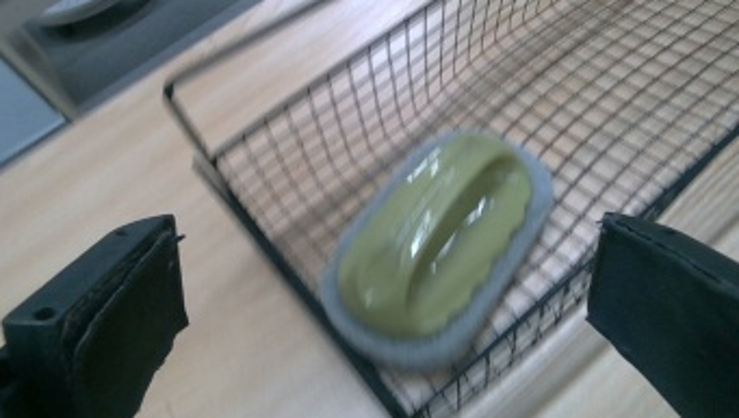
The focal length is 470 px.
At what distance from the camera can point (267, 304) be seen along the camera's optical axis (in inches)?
10.08

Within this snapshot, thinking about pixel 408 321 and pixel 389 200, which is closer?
pixel 408 321

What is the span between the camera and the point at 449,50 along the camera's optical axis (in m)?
0.332

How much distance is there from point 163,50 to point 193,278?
1.415 meters

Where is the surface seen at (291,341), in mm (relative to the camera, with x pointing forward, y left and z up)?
(243, 41, -69)

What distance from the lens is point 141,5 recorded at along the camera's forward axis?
164.1 cm

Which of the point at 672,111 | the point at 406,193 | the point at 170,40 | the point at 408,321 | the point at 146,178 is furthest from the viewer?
the point at 170,40

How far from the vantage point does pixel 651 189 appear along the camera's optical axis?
0.823 feet

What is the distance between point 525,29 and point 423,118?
103 mm

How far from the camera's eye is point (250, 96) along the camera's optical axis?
35.0 cm

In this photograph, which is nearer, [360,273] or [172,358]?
[360,273]

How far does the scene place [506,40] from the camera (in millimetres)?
330

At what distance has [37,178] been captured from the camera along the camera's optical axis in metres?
0.348

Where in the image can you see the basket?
(237, 204)

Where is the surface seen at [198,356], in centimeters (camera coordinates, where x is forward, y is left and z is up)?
(24.7, 9.2, -7.9)

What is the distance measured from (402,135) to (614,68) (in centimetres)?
13.6

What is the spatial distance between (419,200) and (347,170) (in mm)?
87

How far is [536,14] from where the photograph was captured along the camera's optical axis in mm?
337
